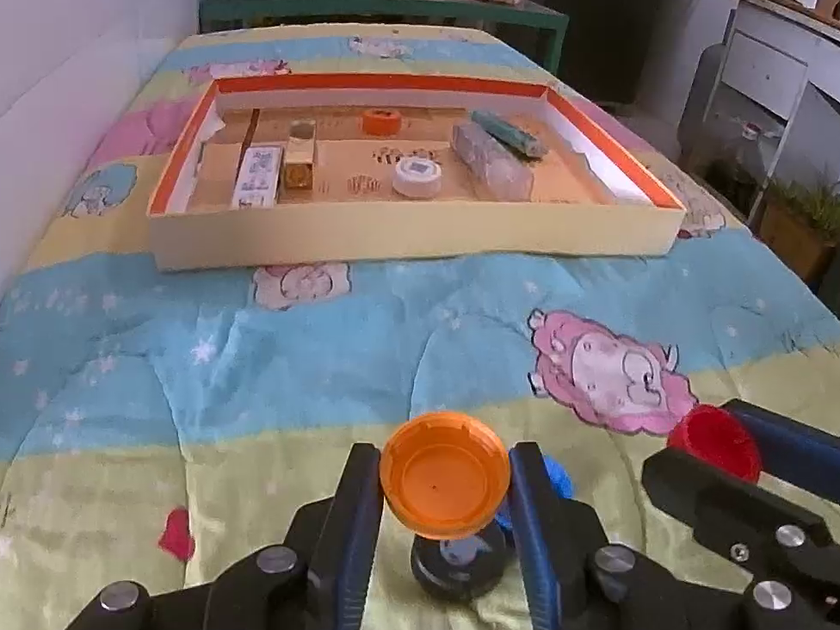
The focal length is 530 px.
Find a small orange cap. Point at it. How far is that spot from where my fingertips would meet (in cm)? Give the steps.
Where the fingertips would meet: at (445, 459), depth ≈ 13.1 cm
Small orange cap: at (446, 467), depth ≈ 12.0 cm
Forward = object depth − fingertip depth = 12.0 − 13.1 = -1.1 cm
Right of the fingertips ≈ 0.0 cm
Down from the fingertips ≈ -0.1 cm
Total distance = √(forward² + right² + down²) = √((-1.1)² + 0.0² + (-0.1)²) = 1.1 cm
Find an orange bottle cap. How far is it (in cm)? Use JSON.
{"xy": [379, 122], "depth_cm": 37.6}
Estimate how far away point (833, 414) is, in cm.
22.5
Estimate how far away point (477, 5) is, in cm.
100.0
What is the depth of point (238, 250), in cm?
24.2
